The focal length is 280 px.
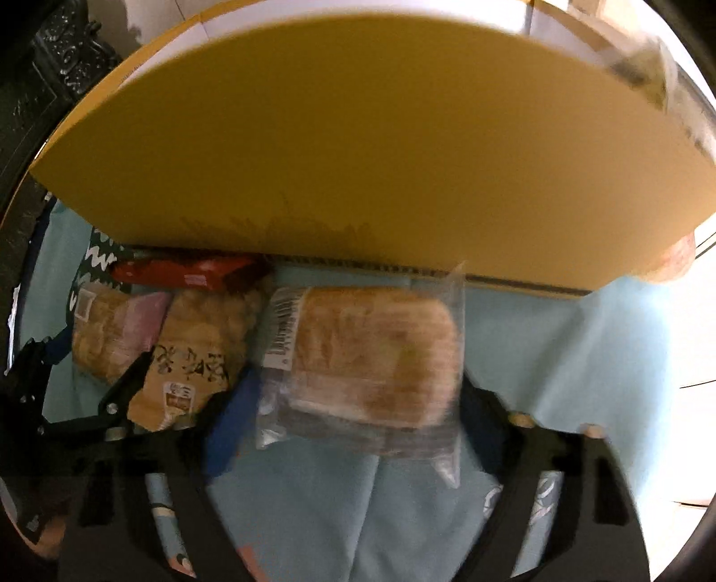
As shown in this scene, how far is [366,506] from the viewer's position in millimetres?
104

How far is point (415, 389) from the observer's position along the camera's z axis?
8.8cm

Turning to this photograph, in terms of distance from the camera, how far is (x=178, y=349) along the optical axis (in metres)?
0.10

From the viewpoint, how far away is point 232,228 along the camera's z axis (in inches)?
4.17

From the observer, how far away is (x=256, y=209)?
0.09 metres

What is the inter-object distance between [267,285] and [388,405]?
88 millimetres

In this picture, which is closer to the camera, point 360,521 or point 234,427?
point 234,427

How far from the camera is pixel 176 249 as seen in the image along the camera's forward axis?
13.7 centimetres

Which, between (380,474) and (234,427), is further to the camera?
(380,474)

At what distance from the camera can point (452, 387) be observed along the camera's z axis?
0.09 meters

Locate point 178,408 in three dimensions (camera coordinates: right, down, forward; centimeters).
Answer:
(-7.8, 5.1, 9.4)

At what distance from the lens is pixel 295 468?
11.3 cm

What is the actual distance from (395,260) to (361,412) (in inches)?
2.45

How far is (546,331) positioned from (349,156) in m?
0.13

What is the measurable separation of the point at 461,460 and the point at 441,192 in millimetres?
118

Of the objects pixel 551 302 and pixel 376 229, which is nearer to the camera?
pixel 376 229

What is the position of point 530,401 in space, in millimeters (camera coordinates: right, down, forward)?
(88, 55, 111)

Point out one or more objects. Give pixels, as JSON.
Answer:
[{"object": "apple", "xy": [676, 259]}]
